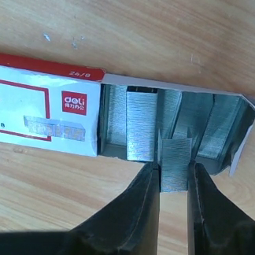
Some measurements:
the staple strip at x=174, y=153 long side: 0.9 inches
grip width for the staple strip at x=174, y=153: 0.5 inches
